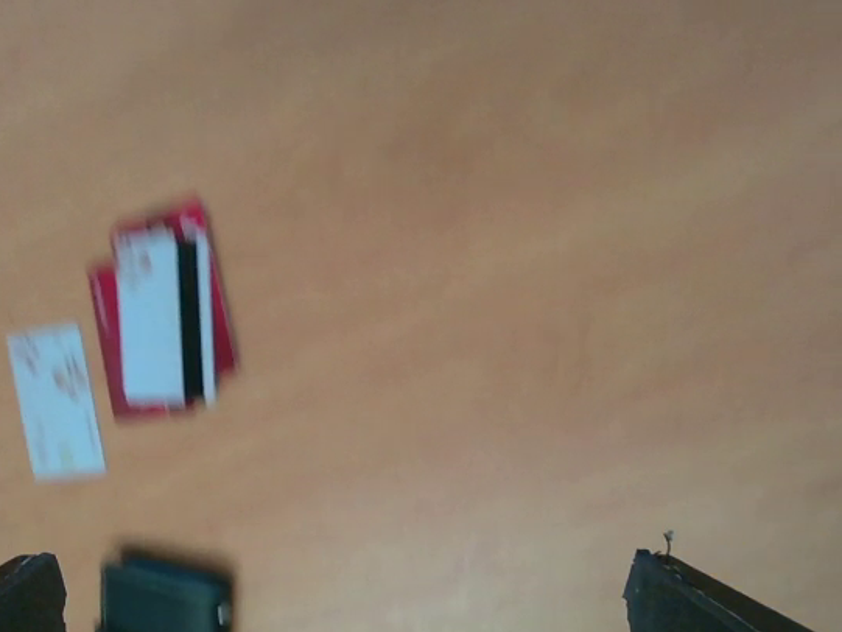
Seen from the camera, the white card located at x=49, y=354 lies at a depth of 35.4 cm.
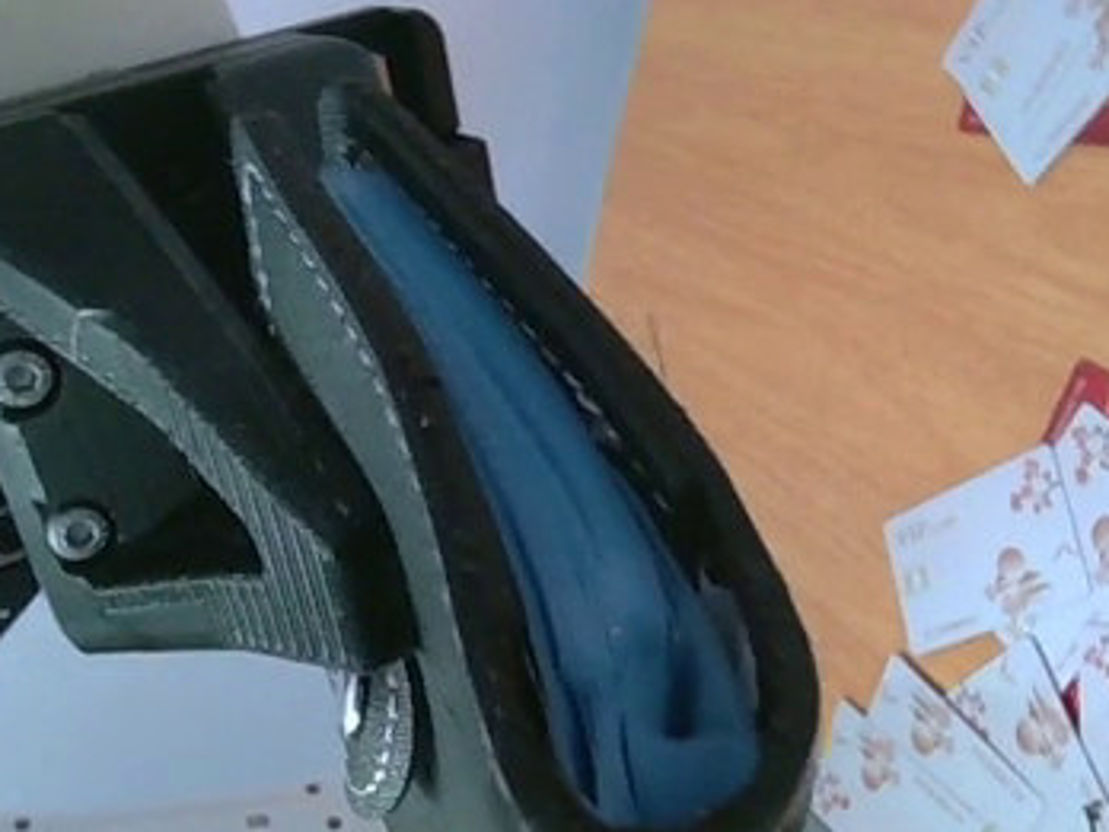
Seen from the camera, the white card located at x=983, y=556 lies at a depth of 44.7 cm.
